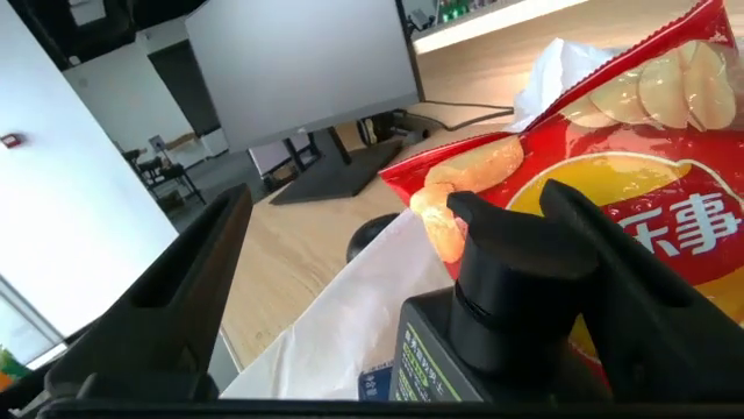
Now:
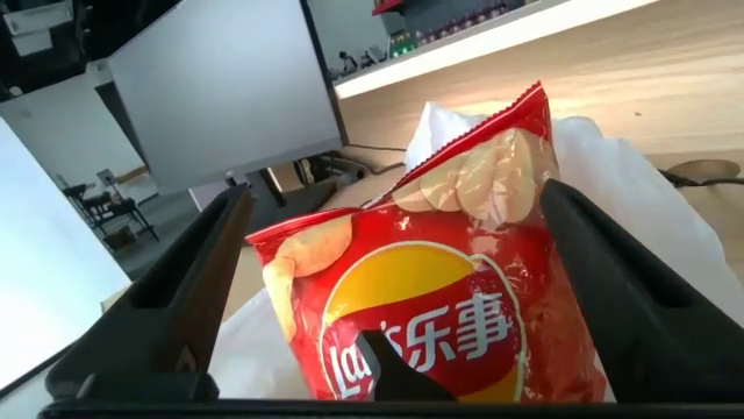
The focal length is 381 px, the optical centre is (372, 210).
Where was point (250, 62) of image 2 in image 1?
[328, 17]
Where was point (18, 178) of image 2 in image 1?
[83, 142]
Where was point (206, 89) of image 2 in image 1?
[281, 46]
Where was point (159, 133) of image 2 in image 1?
[232, 91]
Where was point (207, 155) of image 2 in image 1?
[278, 113]
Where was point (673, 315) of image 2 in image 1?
on the gripper
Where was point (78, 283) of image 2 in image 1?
[138, 241]
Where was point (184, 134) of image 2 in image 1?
[256, 92]
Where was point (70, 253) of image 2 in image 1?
[130, 213]
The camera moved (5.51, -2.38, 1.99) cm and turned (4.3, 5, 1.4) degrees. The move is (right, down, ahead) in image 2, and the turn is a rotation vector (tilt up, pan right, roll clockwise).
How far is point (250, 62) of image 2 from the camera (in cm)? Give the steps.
Match in image 1: (328, 17)
Lens distortion: small
With the camera's turn undone = (328, 17) rotated by (-4.3, -5, -1.4) degrees = (292, 51)
Shift in x = 292 − 250 = 42 px
Pixels from centre = 292 − 372 = -80 px
Depth = (focal length × move right − pixels from centre × move ahead) / shift = (381 × 5.51 − (-80) × 1.99) / 42 = (2099.31 − (-159.2)) / 42 = 2258.51 / 42 = 53.8 cm
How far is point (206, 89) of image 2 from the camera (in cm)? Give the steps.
Match in image 1: (281, 46)
Lens distortion: small
With the camera's turn undone = (281, 46) rotated by (-4.3, -5, -1.4) degrees = (245, 78)
Shift in x = 245 − 206 = 39 px
Pixels from centre = 245 − 372 = -127 px
Depth = (focal length × move right − pixels from centre × move ahead) / shift = (381 × 5.51 − (-127) × 1.99) / 39 = (2099.31 − (-252.73)) / 39 = 2352.04 / 39 = 60.3 cm
